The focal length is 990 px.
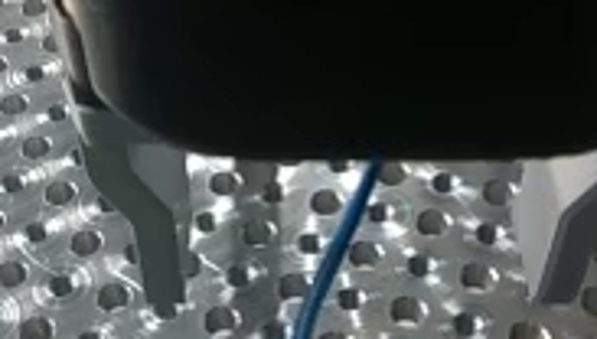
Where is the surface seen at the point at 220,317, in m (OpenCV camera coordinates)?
(-0.019, 0.036, 0.237)

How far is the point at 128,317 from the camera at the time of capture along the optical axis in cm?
23.8

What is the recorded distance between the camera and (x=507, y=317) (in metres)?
0.231

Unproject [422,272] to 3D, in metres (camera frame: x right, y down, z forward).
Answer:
(0.031, 0.025, 0.243)

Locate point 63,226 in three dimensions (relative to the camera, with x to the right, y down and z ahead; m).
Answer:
(-0.062, 0.015, 0.259)

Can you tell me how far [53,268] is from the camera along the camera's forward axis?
0.819 ft

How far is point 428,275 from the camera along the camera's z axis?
0.241 meters

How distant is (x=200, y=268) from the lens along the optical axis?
0.247 metres

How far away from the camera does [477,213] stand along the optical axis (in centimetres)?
25.3

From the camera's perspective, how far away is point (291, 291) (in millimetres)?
241

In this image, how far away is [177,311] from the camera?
23.9cm

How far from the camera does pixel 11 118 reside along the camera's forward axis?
0.944ft
